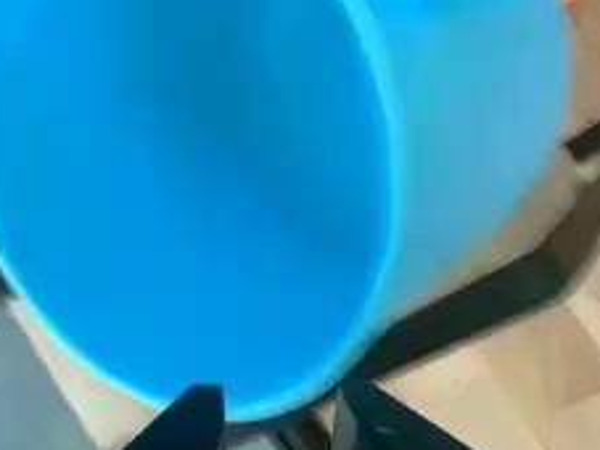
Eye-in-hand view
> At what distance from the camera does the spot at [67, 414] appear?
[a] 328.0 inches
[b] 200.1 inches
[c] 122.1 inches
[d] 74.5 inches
d
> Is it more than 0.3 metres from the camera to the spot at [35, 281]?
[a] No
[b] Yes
a
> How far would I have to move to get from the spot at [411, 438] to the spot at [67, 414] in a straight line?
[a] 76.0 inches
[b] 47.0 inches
a
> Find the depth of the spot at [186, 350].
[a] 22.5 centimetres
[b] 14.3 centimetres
b
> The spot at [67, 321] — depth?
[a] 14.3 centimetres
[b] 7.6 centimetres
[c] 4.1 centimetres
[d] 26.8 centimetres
a
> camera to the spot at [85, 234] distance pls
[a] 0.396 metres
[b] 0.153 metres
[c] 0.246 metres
b
